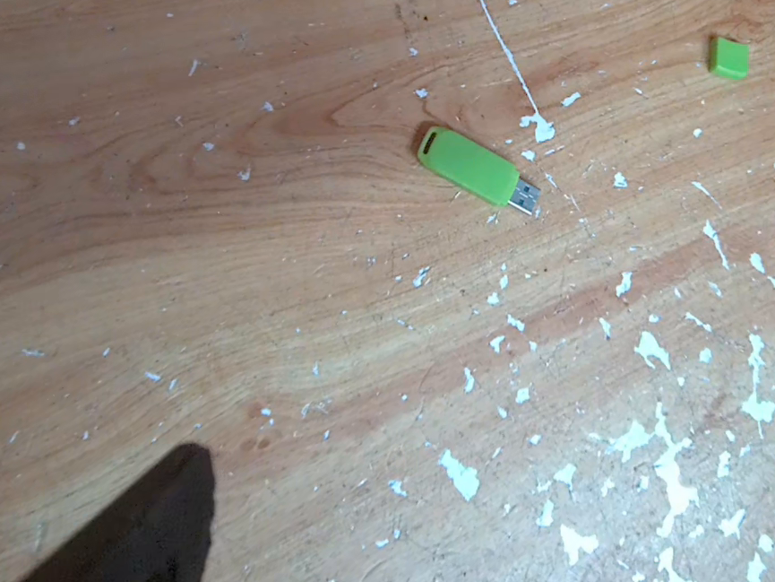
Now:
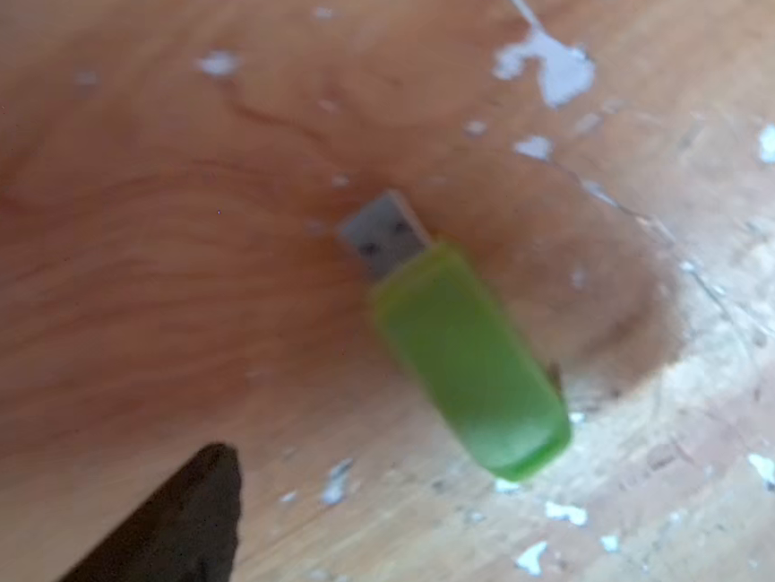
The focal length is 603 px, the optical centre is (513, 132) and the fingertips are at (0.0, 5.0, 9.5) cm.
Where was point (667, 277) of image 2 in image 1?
[572, 223]
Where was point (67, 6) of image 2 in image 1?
[376, 59]
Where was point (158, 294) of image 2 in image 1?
[373, 171]
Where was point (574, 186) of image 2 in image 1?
[541, 174]
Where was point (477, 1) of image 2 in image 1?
[517, 97]
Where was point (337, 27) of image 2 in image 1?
[466, 92]
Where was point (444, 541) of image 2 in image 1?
[461, 321]
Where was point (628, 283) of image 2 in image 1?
[556, 221]
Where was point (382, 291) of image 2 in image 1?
[461, 194]
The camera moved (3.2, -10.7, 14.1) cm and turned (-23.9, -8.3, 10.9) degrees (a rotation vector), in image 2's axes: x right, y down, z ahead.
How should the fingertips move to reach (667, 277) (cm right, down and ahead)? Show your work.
In image 1: (572, 223)
Lens distortion: small
Corrected for the turn = (572, 223) rotated by (23.9, 8.3, -10.9) degrees = (658, -56)
Parallax in y = -56 - 277 = -333 px
Pixels from centre = -56 - 132 = -188 px
Depth = (focal length * move down - pixels from centre * move ahead) / parallax = (603 * (-10.7) - (-188) * 14.1) / (-333) = (-6452.1 - (-2650.8)) / (-333) = -3801.3 / (-333) = 11.4 cm
Right of the camera = (x - centre x) * depth / focal length = (667 - 513) * 11.4 / 603 = 2.9 cm
Down from the camera = (y - centre y) * depth / focal length = (277 - 132) * 11.4 / 603 = 2.7 cm
From the fingertips = (right, down, depth) - fingertips = (2.9, 2.7, 11.4) - (0.0, 5.0, 9.5) = (2.9, -2.3, 1.9) cm
Between the fingers? no
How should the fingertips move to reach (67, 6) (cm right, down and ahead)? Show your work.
In image 1: (376, 59)
Lens distortion: small
Corrected for the turn = (376, 59) rotated by (23.9, 8.3, -10.9) degrees = (415, -196)
Parallax in x = 415 - 67 = 348 px
Pixels from centre = 415 - 513 = -98 px
Depth = (focal length * move right - pixels from centre * move ahead) / parallax = (603 * 3.2 - (-98) * 14.1) / 348 = (1929.6 - (-1381.8)) / 348 = 3311.4 / 348 = 9.5 cm
Right of the camera = (x - centre x) * depth / focal length = (67 - 513) * 9.5 / 603 = -7.0 cm
Down from the camera = (y - centre y) * depth / focal length = (6 - 132) * 9.5 / 603 = -2.0 cm
From the fingertips = (right, down, depth) - fingertips = (-7.0, -2.0, 9.5) - (0.0, 5.0, 9.5) = (-7.0, -7.0, 0.0) cm
Between the fingers? no
